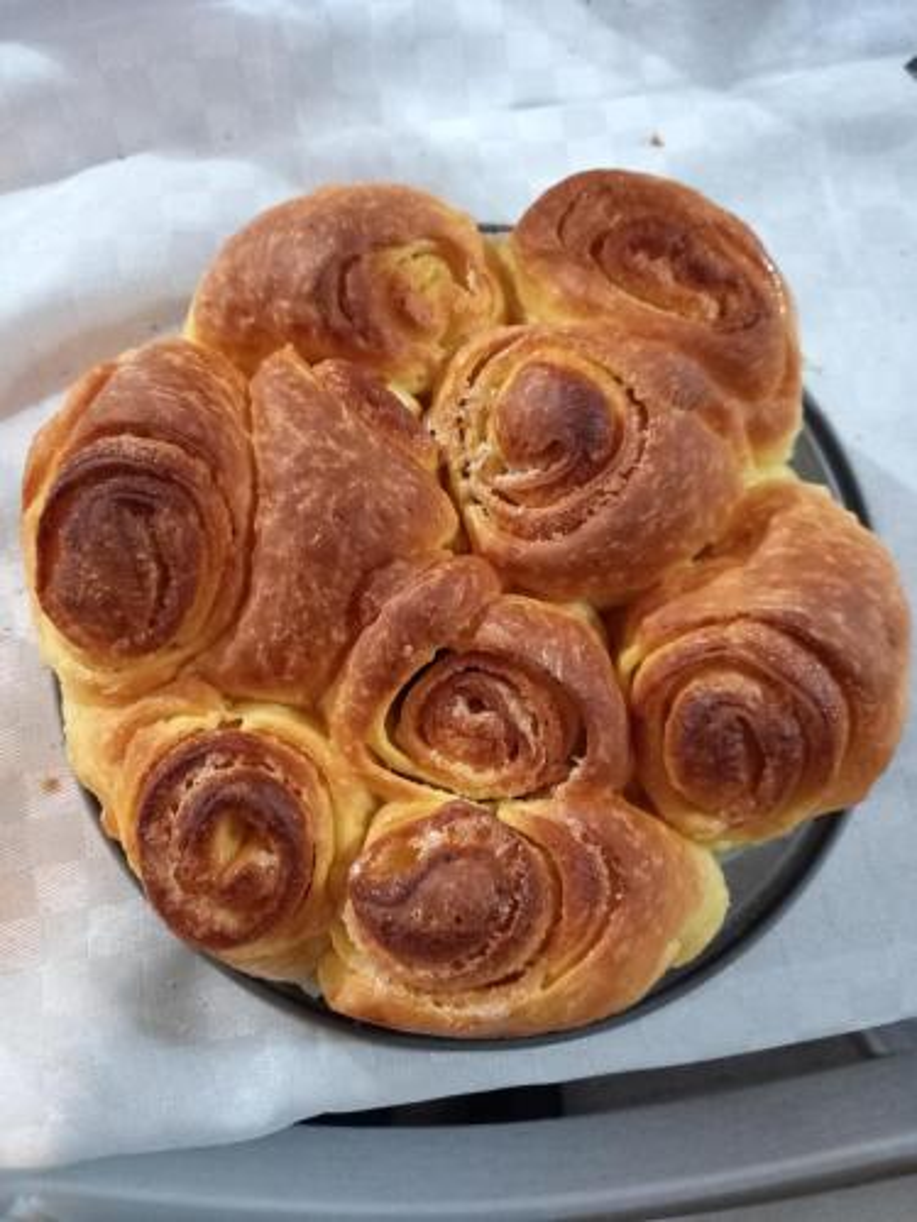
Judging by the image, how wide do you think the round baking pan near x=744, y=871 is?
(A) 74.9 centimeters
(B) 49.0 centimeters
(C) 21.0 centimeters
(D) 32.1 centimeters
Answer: C
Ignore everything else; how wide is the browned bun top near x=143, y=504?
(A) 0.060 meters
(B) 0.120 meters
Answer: A
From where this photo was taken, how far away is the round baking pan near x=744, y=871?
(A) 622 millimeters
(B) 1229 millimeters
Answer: A
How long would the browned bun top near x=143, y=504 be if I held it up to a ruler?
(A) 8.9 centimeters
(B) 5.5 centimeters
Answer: A
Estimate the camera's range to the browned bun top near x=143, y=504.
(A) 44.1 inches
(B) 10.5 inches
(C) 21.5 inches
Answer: C
